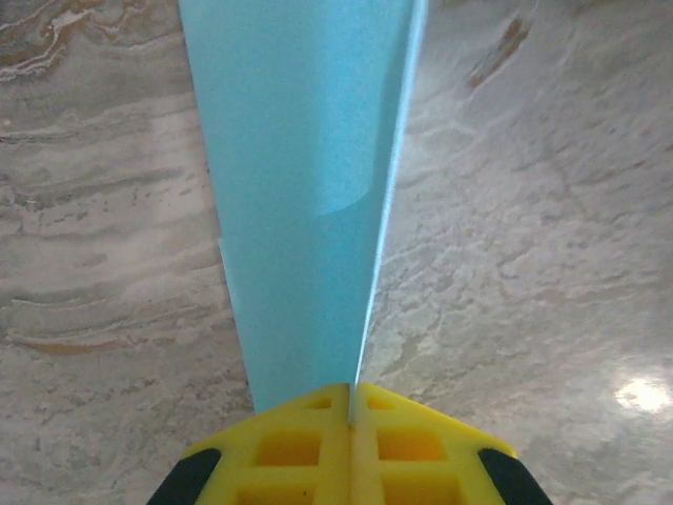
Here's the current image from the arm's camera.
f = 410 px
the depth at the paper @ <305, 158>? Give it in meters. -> 0.108
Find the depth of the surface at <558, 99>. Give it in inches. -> 4.2
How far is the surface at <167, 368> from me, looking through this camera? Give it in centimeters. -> 10.5
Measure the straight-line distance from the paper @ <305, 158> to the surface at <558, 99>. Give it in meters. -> 0.068
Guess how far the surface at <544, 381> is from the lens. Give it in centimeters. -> 10.4
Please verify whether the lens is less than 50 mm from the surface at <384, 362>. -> nope
